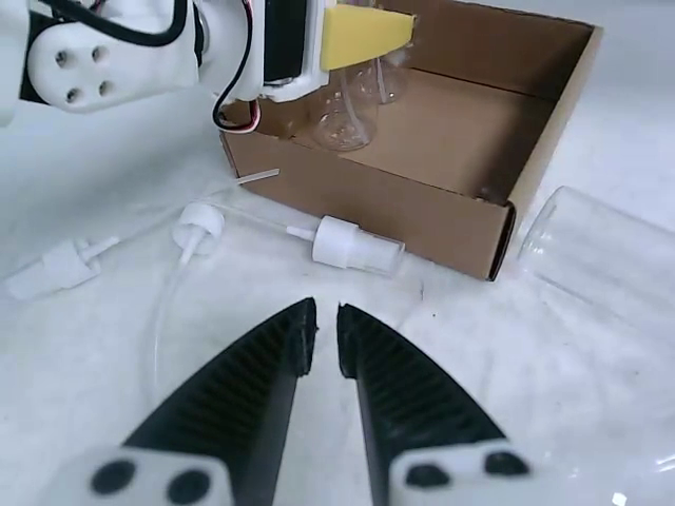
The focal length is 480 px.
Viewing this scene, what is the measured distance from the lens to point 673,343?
201 mm

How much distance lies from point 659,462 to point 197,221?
0.741 feet

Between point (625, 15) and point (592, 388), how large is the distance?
12.50 inches

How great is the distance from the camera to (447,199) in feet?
0.668

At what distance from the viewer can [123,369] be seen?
0.217 metres

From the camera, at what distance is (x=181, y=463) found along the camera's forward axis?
0.244ft

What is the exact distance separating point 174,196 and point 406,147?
0.471 ft

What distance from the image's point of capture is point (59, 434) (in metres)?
0.201

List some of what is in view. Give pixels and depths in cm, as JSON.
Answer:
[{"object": "uncapped bottle", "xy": [606, 254], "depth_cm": 23.1}]

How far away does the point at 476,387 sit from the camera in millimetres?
197

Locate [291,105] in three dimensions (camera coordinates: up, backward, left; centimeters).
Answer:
(8.6, -29.4, 2.5)

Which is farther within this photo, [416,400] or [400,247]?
[400,247]

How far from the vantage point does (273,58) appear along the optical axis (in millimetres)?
193

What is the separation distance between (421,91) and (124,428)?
265mm

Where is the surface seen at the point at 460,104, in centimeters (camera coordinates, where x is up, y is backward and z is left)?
(9.2, -31.4, -8.4)

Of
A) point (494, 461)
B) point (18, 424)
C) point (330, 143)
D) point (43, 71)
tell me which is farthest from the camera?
point (330, 143)

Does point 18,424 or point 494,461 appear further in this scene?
point 18,424

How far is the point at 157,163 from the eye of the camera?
0.307m
